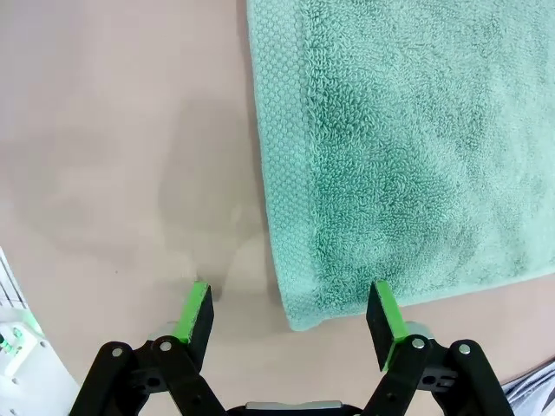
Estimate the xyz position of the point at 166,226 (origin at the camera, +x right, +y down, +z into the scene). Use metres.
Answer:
(-0.050, 0.005, 0.134)

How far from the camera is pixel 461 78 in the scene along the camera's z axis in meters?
0.111

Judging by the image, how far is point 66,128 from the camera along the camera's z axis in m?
0.111

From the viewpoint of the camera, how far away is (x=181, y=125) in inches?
4.55

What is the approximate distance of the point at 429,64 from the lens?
109 millimetres

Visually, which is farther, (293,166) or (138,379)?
(293,166)

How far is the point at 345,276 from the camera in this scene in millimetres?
149

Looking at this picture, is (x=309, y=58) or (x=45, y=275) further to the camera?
(x=45, y=275)

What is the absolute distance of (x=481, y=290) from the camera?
16.5 centimetres

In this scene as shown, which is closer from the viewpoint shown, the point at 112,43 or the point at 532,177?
the point at 112,43

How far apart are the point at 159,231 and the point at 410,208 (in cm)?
11.5

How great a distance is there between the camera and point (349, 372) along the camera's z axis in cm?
18.6

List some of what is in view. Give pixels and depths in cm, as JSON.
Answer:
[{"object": "towel", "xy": [399, 147], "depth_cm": 12.3}]

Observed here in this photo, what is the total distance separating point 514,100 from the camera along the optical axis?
115 mm

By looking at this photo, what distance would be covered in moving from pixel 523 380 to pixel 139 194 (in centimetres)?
40.0

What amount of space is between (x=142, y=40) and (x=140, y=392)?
0.421ft

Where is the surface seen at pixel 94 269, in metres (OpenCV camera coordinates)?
(-0.096, 0.028, 0.142)
